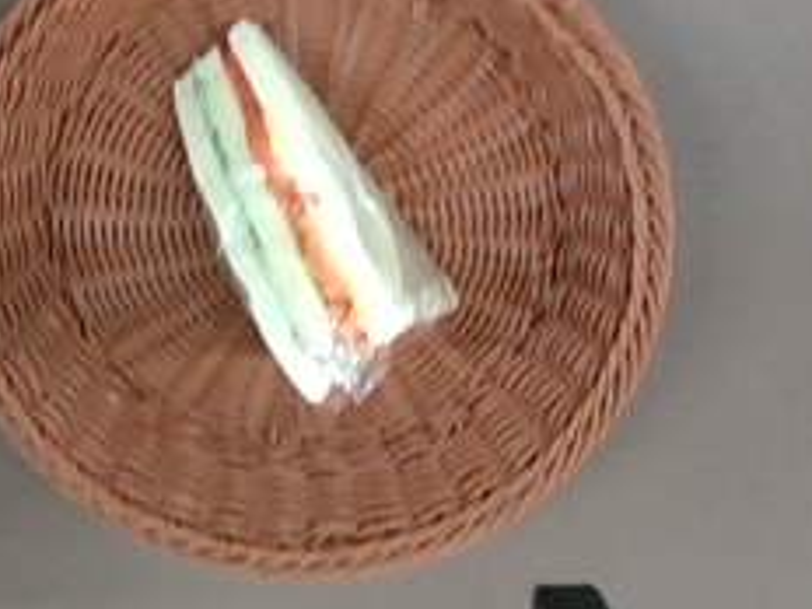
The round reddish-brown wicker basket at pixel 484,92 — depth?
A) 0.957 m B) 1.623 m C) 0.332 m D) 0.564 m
D)
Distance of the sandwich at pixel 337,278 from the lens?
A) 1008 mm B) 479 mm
B)
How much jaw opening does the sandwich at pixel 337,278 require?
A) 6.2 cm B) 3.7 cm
A)
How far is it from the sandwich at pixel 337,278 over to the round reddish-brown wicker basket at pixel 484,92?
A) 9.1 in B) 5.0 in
B)
